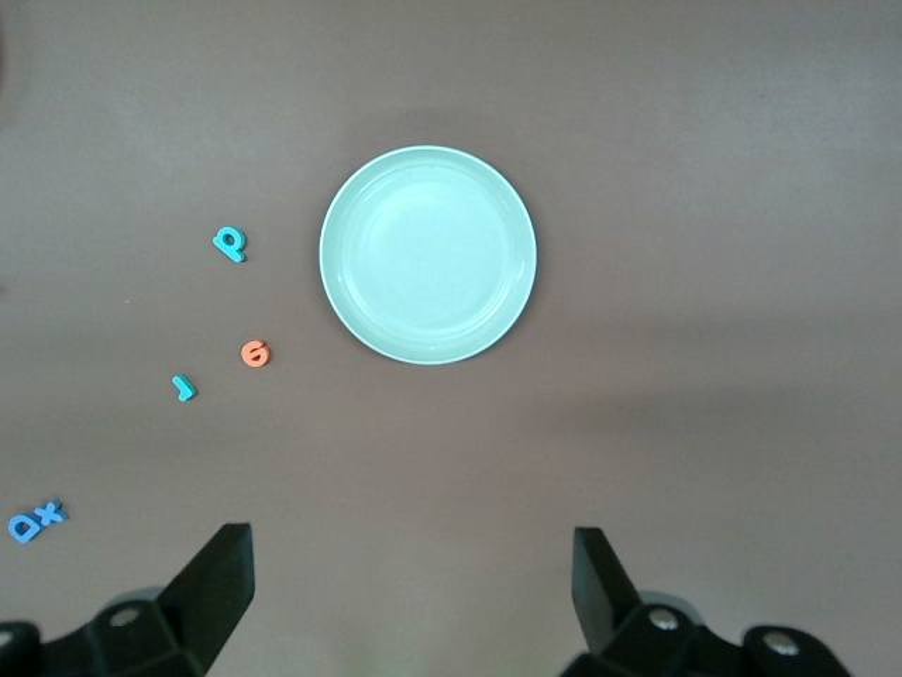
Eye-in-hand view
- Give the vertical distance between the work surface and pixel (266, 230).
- Around 0mm.
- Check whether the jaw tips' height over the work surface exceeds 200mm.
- Yep.
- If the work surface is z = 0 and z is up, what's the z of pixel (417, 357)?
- Around 19mm.
